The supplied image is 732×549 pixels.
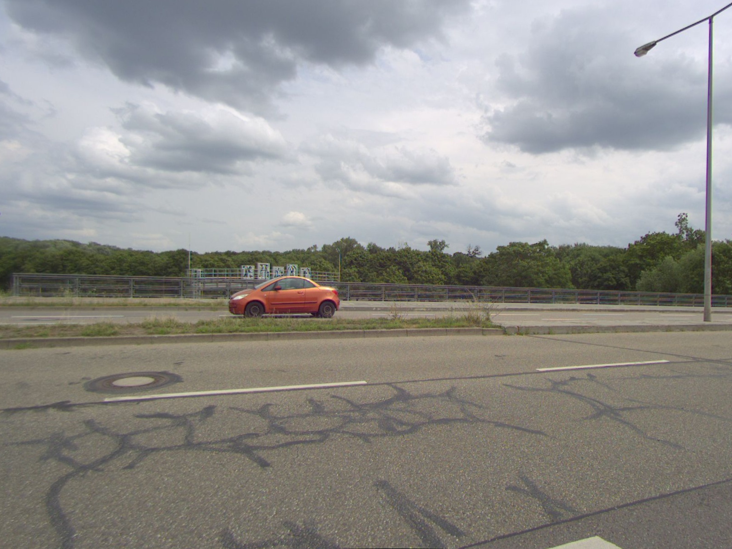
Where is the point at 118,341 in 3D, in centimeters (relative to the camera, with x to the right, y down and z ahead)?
(-425, 111, 806)

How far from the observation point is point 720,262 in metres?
43.8

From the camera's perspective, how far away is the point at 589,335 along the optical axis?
10833mm

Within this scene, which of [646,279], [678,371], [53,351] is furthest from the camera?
[646,279]

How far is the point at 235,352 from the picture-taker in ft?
25.2

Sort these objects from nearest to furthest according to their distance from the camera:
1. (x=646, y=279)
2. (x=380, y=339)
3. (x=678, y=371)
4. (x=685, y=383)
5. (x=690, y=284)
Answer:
(x=685, y=383)
(x=678, y=371)
(x=380, y=339)
(x=690, y=284)
(x=646, y=279)

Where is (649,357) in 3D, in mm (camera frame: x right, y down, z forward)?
(5316, 1487, 8091)

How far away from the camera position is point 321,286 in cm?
1618

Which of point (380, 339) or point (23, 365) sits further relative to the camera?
point (380, 339)

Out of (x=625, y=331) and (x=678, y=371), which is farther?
(x=625, y=331)

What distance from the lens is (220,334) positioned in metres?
8.64

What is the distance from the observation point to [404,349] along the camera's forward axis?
27.0 feet

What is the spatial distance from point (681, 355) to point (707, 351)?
110 centimetres

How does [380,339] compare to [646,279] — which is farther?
[646,279]

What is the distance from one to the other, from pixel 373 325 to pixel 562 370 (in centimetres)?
428

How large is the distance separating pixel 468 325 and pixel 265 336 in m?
4.74

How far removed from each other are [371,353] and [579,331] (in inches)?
259

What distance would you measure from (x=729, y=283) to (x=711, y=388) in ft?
161

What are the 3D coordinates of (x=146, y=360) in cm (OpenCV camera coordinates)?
(-327, 124, 696)

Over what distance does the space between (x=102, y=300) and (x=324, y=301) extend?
9.70 metres

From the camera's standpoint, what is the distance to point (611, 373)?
6716 mm

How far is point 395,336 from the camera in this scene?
9.67m

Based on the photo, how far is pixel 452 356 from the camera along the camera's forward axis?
775cm
